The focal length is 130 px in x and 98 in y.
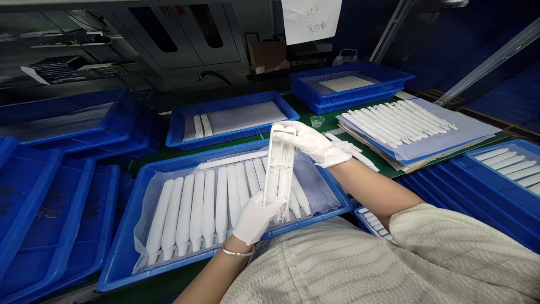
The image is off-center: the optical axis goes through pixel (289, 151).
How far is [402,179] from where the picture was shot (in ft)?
3.150

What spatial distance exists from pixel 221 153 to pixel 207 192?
0.193m

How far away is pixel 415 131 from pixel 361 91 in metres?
0.343

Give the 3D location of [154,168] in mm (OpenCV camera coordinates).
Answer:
(-466, 76, 454)

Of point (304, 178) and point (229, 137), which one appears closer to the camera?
point (304, 178)

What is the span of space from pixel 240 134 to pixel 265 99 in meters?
0.396

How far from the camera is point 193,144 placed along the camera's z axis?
528mm

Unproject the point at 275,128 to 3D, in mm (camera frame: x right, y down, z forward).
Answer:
(-26, -60, 250)

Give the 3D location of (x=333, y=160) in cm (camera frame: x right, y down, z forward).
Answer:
(7.9, 2.1, 23.8)

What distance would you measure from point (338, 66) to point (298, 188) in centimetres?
108.0

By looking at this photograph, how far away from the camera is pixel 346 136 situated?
0.592 metres

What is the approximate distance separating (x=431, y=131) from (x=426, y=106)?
22.2 cm

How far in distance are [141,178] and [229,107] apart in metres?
0.576

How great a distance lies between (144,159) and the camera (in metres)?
0.571

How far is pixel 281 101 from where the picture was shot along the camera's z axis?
71.5cm

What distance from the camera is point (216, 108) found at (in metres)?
0.744

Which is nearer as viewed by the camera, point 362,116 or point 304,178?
point 304,178

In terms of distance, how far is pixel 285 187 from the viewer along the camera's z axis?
0.989ft

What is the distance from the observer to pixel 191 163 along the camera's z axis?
498mm

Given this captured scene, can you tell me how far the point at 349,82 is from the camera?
0.791 metres
